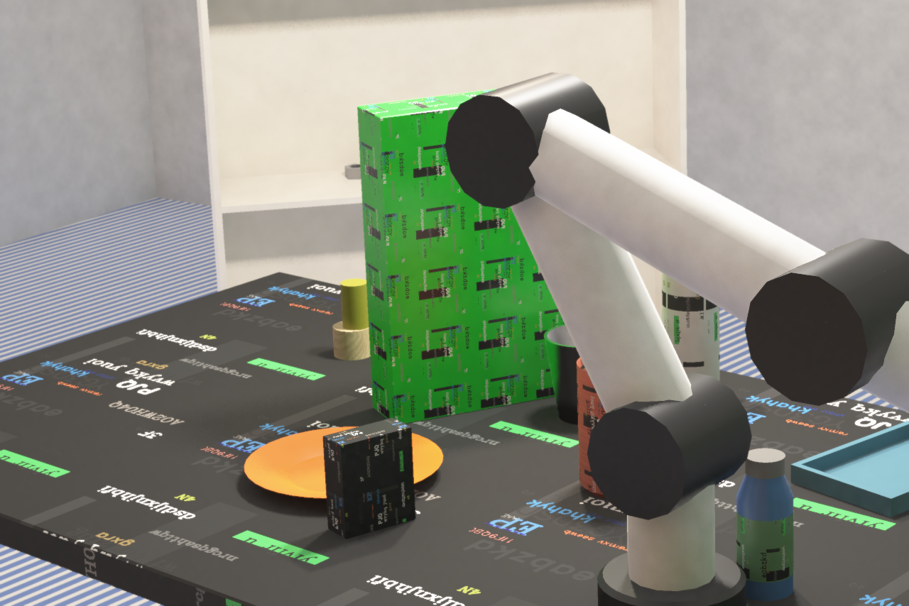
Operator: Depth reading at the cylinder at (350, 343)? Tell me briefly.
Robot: 7.5 feet or so.
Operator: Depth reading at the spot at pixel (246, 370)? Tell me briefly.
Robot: 7.4 feet or so.
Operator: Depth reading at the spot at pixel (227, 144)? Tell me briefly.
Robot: 11.3 feet or so.
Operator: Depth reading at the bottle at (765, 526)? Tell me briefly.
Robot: 5.5 feet or so.
